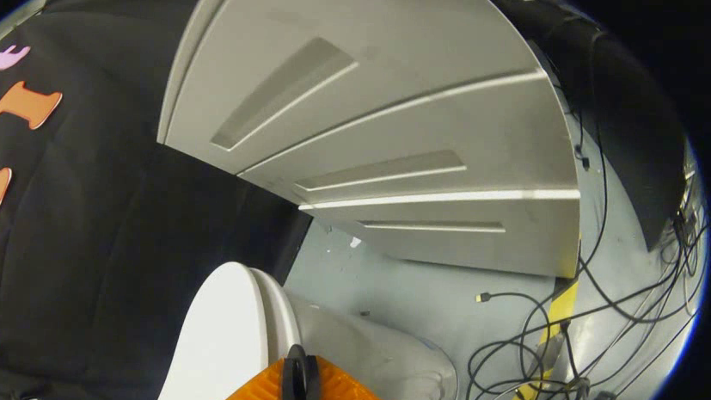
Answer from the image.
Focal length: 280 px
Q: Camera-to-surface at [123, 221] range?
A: That's 729mm.
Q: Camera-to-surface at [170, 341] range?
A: That's 910mm.
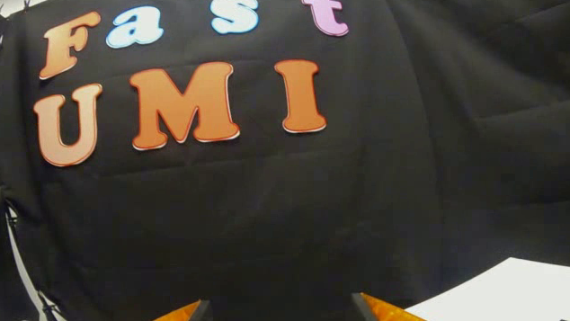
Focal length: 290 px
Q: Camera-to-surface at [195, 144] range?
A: That's 1053mm.
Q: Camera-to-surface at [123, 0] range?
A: That's 1084mm.
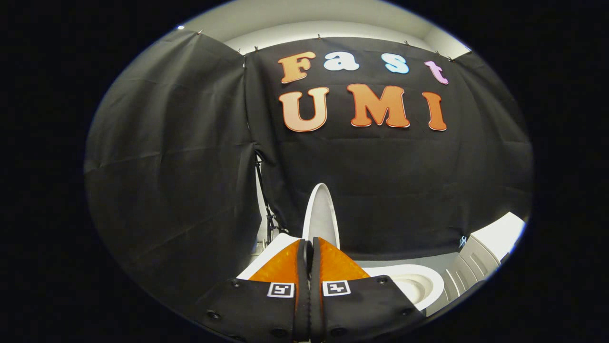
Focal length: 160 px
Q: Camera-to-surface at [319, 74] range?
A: That's 912mm.
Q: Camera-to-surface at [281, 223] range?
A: That's 1463mm.
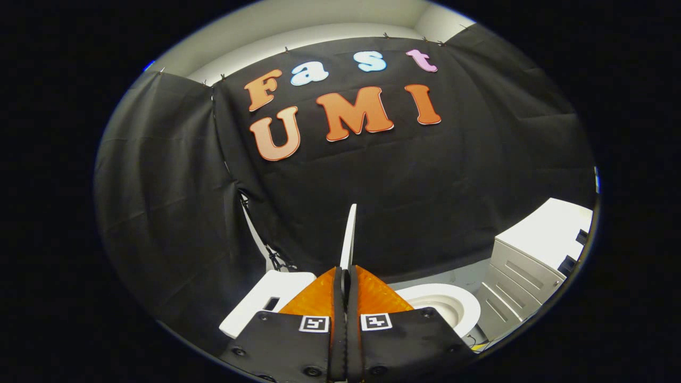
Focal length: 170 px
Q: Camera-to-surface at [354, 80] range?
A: That's 877mm.
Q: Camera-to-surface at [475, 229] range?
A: That's 1018mm.
